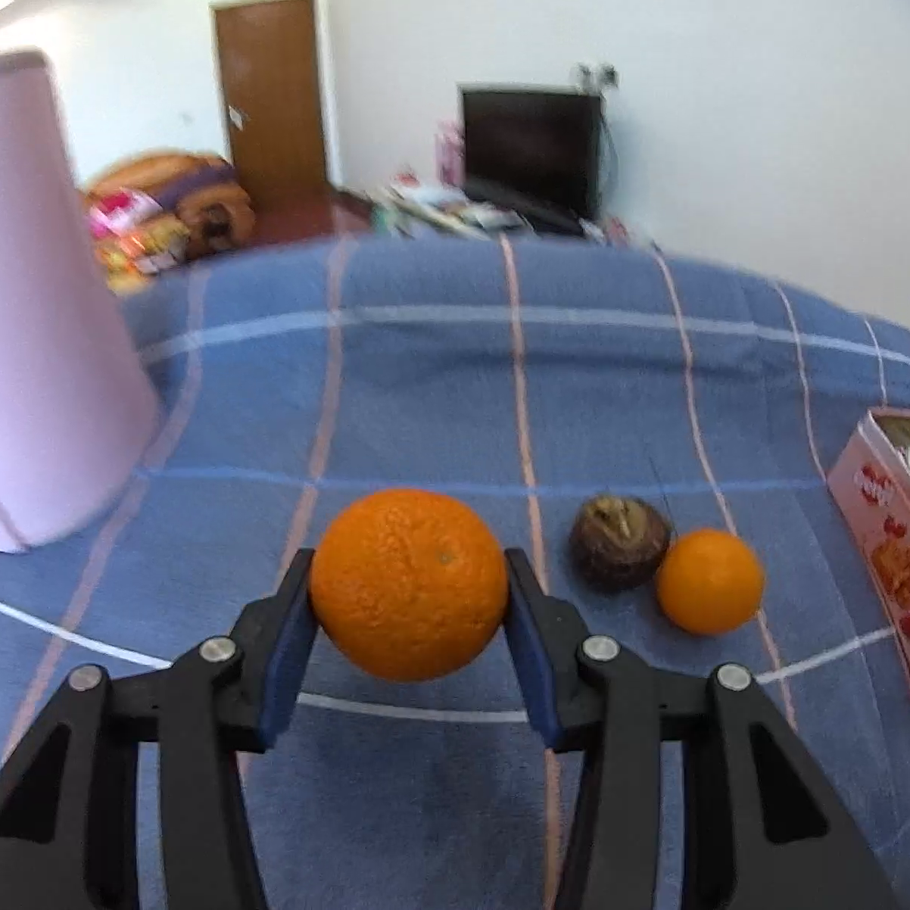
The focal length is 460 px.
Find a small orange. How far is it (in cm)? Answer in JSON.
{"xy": [407, 576], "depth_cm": 9.1}
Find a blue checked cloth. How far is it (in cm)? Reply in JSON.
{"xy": [521, 381], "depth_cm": 21.4}
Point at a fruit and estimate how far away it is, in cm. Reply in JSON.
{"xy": [618, 535], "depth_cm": 14.5}
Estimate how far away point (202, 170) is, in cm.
266.9
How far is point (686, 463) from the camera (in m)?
0.189
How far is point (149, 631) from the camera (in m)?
0.138
